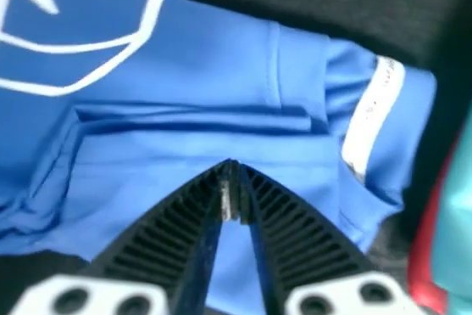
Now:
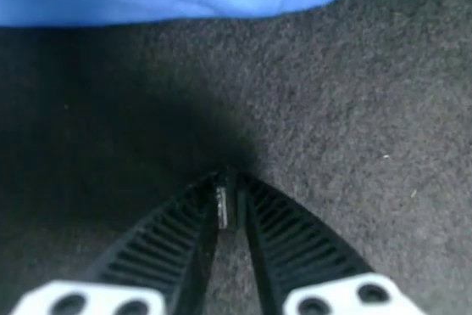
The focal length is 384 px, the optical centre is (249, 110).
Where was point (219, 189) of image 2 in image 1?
on the gripper
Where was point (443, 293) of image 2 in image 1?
out of view
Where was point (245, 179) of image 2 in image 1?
on the gripper
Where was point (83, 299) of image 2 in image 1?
on the gripper
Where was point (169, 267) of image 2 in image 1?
on the gripper
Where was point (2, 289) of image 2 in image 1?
out of view
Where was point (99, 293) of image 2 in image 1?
on the gripper
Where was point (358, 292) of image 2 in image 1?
on the gripper
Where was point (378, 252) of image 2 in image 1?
out of view
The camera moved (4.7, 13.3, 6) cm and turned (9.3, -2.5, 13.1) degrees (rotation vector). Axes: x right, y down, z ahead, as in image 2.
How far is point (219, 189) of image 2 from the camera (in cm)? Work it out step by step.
Match in image 1: it moves with the camera, so can't triangulate
Depth by eye ≈ 11.4 cm
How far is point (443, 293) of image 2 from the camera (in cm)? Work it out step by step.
Match in image 1: out of view, so can't triangulate
Depth by eye ≈ 12.7 cm
